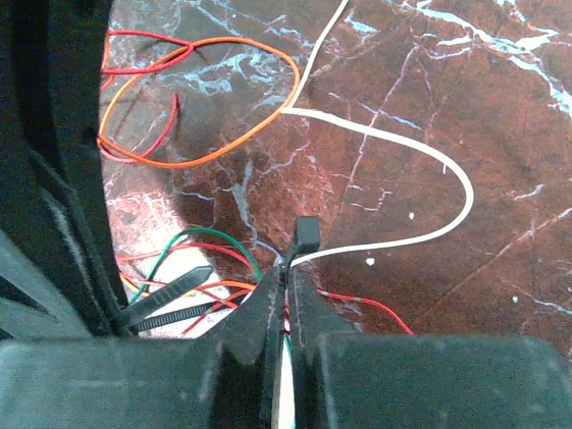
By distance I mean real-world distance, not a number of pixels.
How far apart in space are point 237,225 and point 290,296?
0.259 ft

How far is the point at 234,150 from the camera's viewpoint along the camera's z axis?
19.3 cm

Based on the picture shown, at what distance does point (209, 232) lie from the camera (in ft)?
0.625

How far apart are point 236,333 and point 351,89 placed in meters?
0.130

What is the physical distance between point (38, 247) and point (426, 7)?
0.561 ft

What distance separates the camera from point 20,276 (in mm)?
103

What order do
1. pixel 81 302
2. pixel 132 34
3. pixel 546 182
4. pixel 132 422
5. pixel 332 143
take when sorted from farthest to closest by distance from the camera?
pixel 132 34 > pixel 332 143 > pixel 546 182 > pixel 81 302 > pixel 132 422

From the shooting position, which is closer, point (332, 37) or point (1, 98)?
point (1, 98)

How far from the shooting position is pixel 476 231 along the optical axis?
152mm

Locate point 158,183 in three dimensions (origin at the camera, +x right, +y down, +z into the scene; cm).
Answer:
(-6.5, -1.5, 20.5)

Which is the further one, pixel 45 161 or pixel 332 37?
pixel 332 37

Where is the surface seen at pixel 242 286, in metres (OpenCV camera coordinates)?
(-0.020, 0.033, 0.181)

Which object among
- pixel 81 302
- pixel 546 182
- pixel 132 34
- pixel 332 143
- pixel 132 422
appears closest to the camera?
pixel 132 422

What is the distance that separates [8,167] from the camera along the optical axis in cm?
8.7

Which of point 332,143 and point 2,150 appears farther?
point 332,143

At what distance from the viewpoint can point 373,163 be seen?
16.9 centimetres

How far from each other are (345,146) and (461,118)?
0.157 ft

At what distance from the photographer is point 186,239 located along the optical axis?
0.638 feet

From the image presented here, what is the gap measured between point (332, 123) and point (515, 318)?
4.19 inches

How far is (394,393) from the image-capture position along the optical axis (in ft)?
0.099

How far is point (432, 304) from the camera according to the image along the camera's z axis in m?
0.154

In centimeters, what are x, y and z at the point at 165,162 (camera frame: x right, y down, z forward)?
(-6.1, -2.6, 20.5)

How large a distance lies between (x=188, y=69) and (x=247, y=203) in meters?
0.080
